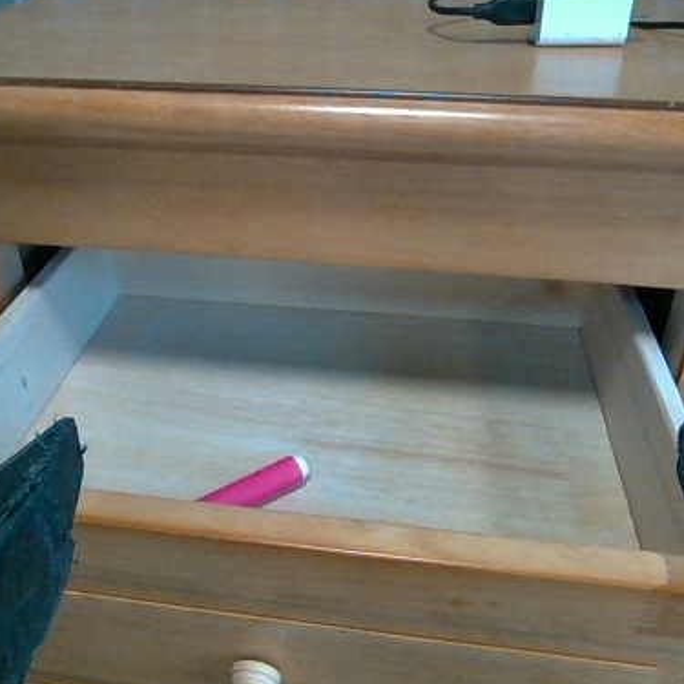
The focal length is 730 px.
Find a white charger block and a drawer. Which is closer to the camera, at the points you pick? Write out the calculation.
White charger block: at (584, 2), depth ≈ 35.3 cm
Drawer: at (199, 358), depth ≈ 46.8 cm
Comparison: 35.3 < 46.8
Answer: white charger block
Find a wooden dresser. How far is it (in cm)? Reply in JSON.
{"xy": [362, 221], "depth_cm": 33.7}
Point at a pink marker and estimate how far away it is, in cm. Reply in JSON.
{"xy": [289, 475], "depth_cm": 37.0}
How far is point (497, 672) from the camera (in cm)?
24.2
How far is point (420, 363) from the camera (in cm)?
46.3
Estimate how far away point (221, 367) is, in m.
0.46
